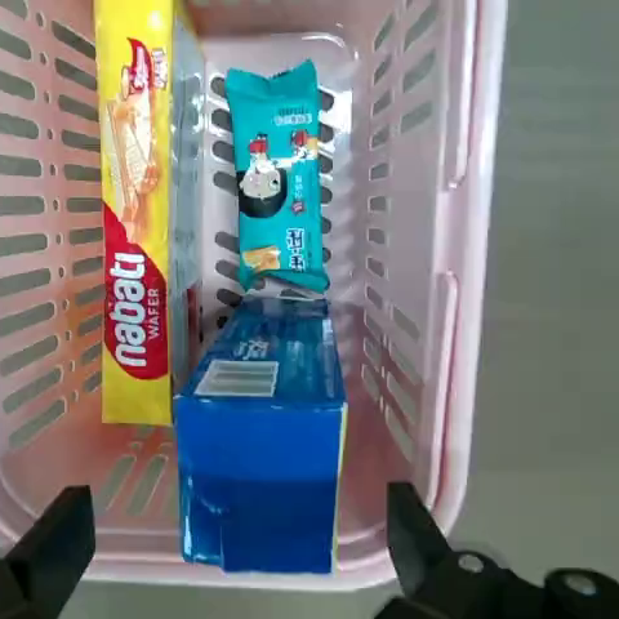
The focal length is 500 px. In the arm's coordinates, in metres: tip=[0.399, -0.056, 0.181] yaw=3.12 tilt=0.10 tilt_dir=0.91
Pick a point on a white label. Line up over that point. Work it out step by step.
White label: pixel (237, 378)
Where the gripper would land: (246, 482)
Error right in the image: about -0.005 m
Error up in the image: about 0.027 m
Image right, in the arm's axes = (cos(yaw), sin(yaw)) = (cos(3.12), sin(3.12)) = (-1.000, 0.022)
Image up, in the arm's axes = (-sin(yaw), cos(yaw)) = (-0.022, -1.000)
Move = error right * image right + error up * image up = -0.005 * (-1.000, 0.022) + 0.027 * (-0.022, -1.000) = (0.004, -0.027) m
New position = tip + move = (0.399, -0.056) + (0.004, -0.027) = (0.403, -0.083) m
Distance to move = sqrt(0.004^2 + (-0.027)^2) = 0.027 m
Lined up before moving (within 0.02 m)? 0.027 >= 0.02, so no
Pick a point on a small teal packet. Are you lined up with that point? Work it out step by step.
Small teal packet: pixel (279, 179)
Where the gripper would land: (246, 482)
Error right in the image: about 0.004 m
Error up in the image: about 0.101 m
Image right, in the arm's axes = (cos(yaw), sin(yaw)) = (cos(3.12), sin(3.12)) = (-1.000, 0.022)
Image up, in the arm's axes = (-sin(yaw), cos(yaw)) = (-0.022, -1.000)
Move = error right * image right + error up * image up = 0.004 * (-1.000, 0.022) + 0.101 * (-0.022, -1.000) = (-0.006, -0.101) m
New position = tip + move = (0.399, -0.056) + (-0.006, -0.101) = (0.393, -0.157) m
Distance to move = sqrt((-0.006)^2 + (-0.101)^2) = 0.101 m
Lined up (within 0.02 m)? 0.101 >= 0.02, so no
